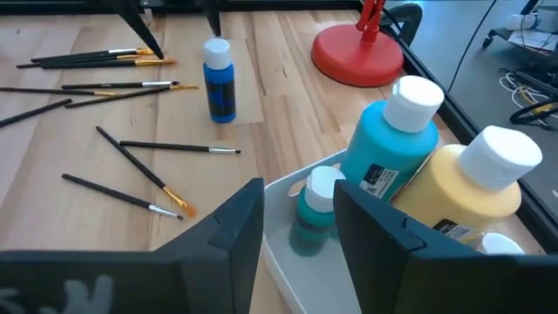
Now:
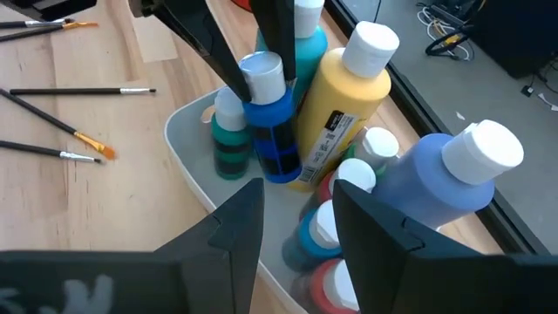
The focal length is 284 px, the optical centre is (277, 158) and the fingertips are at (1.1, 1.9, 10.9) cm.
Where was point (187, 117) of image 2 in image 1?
[276, 189]
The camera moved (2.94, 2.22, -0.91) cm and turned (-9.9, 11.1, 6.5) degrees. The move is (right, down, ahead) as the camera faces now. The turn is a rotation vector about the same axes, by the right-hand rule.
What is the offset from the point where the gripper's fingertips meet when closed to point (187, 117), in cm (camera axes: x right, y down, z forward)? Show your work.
Match in image 1: (276, 189)
Lens distortion: small
With the camera's turn undone = (276, 189) rotated by (9.9, -11.1, -6.5) degrees = (221, 143)
Shift in x = 221 − 187 = 34 px
Pixels from centre = 221 − 277 = -56 px
Depth = (focal length × move right − pixels from centre × move ahead) / shift = (284 × 2.94 − (-56) × (-0.91)) / 34 = (834.96 − 50.96) / 34 = 784 / 34 = 23.1 cm
Right of the camera = (x − centre x) × depth / focal length = (187 − 277) × 23.1 / 284 = -7.3 cm
Down from the camera = (y − centre y) × depth / focal length = (117 − 158) × 23.1 / 284 = -3.3 cm
From the fingertips = (right, down, depth) − fingertips = (-7.3, -3.3, 23.1) − (1.1, 1.9, 10.9) = (-8.4, -5.2, 12.2) cm
Between the fingers? no
